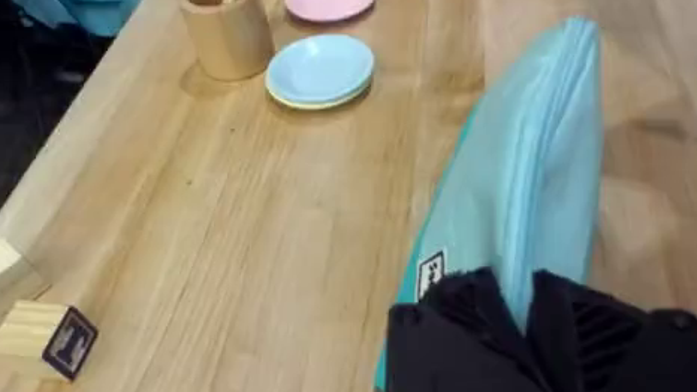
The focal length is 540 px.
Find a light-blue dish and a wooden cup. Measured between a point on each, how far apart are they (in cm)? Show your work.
Light-blue dish: pixel (320, 66), depth ~ 40.8 cm
Wooden cup: pixel (228, 27), depth ~ 38.8 cm
Offset across the image ~ 6.7 cm
Depth offset = 40.8 - 38.8 = 2.0 cm
Straight-line distance = sqrt(offset across the image**2 + depth offset**2) = sqrt(6.7**2 + 2.0**2) = 7.0 cm
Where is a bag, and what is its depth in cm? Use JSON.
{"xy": [510, 222], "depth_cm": 19.9}
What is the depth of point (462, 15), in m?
0.45
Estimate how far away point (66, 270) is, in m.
0.32
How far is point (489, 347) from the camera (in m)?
0.15
